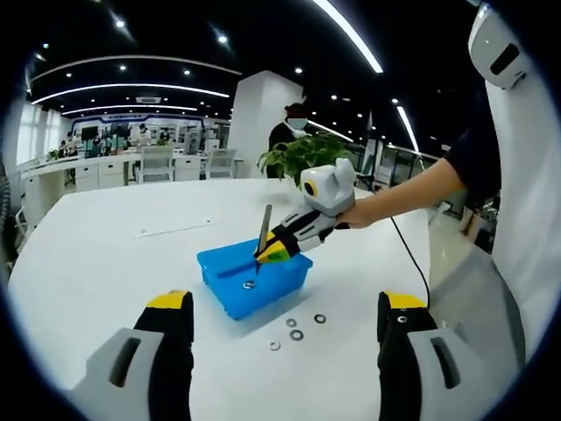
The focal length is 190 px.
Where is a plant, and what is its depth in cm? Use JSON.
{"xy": [318, 149], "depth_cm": 75.1}
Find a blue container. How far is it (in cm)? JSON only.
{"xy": [229, 267], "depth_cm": 32.6}
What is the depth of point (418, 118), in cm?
325.8
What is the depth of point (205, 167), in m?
2.753
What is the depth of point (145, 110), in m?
3.851
